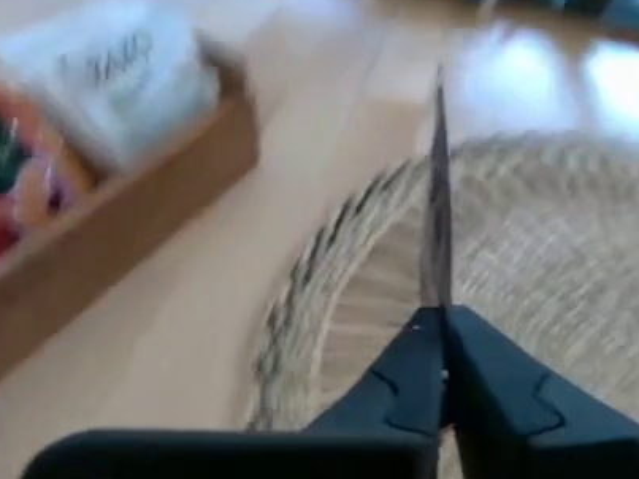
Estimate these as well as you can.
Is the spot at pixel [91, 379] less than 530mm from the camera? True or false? true
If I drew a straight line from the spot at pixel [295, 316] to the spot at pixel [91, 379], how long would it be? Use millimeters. 88mm
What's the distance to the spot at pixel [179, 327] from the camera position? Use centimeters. 24.0cm
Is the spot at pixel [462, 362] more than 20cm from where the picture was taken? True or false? false
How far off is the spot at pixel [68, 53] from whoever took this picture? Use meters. 0.243m
